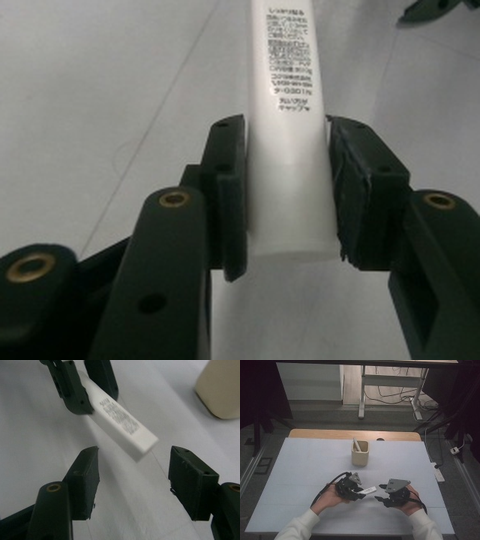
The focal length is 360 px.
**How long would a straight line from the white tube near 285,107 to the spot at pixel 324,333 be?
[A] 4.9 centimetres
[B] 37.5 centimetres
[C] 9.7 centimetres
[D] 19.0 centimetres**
C

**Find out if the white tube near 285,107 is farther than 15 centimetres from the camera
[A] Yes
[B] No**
B

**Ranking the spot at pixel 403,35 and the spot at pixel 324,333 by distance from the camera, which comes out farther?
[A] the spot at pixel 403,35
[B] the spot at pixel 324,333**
A

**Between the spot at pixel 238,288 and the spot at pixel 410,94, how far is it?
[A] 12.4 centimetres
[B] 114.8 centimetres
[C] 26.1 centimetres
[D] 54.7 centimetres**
A

